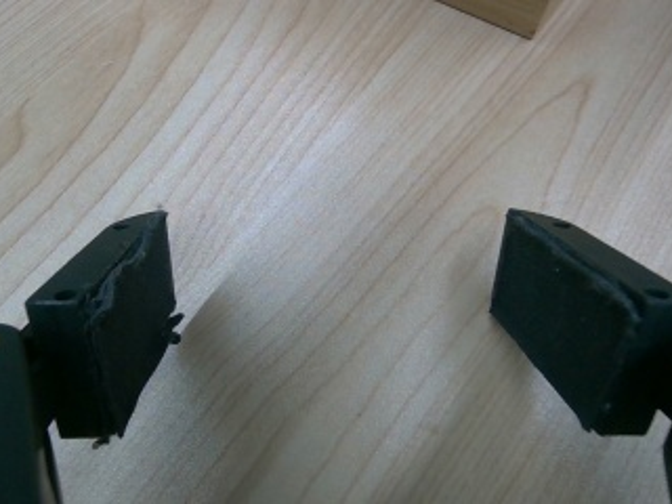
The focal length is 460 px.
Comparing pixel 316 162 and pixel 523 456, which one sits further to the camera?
pixel 316 162

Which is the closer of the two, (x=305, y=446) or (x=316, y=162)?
(x=305, y=446)

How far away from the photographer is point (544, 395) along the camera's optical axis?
97 millimetres

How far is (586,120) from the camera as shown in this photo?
0.408 feet

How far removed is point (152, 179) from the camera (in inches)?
4.76

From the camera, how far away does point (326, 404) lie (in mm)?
98

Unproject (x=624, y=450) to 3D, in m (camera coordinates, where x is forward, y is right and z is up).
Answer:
(0.093, 0.056, -0.039)

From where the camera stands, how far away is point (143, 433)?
0.096 meters

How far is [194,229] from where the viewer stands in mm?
115

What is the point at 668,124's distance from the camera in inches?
4.84

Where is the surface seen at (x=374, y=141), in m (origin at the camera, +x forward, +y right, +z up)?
(0.124, 0.010, 0.030)

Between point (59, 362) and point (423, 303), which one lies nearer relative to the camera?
point (59, 362)

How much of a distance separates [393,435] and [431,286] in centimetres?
3.4

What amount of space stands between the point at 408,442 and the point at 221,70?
0.373 feet

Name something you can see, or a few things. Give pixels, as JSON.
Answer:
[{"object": "box", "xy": [498, 11]}]

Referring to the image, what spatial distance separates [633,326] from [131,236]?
0.258ft

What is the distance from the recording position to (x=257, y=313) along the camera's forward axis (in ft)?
0.347

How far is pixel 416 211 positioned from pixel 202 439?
2.86 inches
